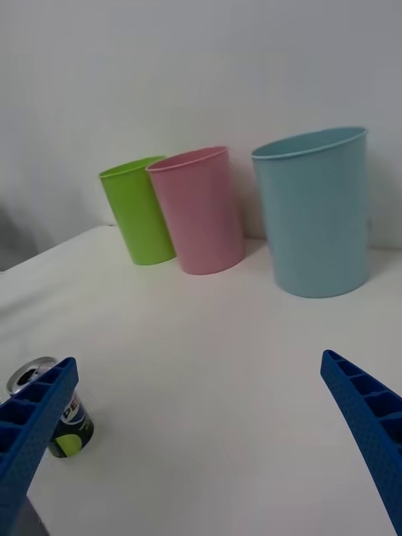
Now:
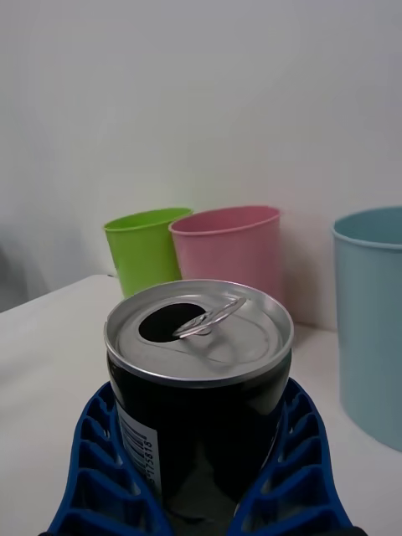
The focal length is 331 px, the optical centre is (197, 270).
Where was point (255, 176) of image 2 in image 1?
[211, 123]
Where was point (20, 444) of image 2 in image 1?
[57, 329]
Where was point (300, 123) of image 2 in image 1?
[237, 77]
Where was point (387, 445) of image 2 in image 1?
[297, 295]
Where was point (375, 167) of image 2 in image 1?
[291, 106]
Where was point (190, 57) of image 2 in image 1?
[151, 27]
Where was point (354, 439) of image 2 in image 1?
[278, 296]
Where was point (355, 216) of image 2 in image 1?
[273, 144]
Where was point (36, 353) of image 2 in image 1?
[57, 282]
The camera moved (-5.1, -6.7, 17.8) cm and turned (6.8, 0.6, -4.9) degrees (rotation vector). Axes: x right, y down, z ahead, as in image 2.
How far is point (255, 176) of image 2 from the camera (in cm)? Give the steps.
In image 1: (211, 123)
Lens distortion: small
Corrected for the turn = (211, 123) rotated by (-6.8, -0.6, 4.9) degrees = (217, 169)
Parallax in x = 217 − 255 = -38 px
Pixels from centre = 217 − 197 = 20 px
Depth = (focal length × move right − pixels from centre × move ahead) / parallax = (331 × (-5.1) − 20 × 17.8) / (-38) = (-1688.1 − 356) / (-38) = -2044.1 / (-38) = 53.8 cm
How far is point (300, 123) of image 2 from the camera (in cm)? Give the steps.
In image 1: (237, 77)
Lens distortion: small
Corrected for the turn = (237, 77) rotated by (-6.8, -0.6, 4.9) degrees = (245, 130)
Parallax in x = 245 − 300 = -55 px
Pixels from centre = 245 − 197 = 48 px
Depth = (focal length × move right − pixels from centre × move ahead) / parallax = (331 × (-5.1) − 48 × 17.8) / (-55) = (-1688.1 − 854.4) / (-55) = -2542.5 / (-55) = 46.2 cm
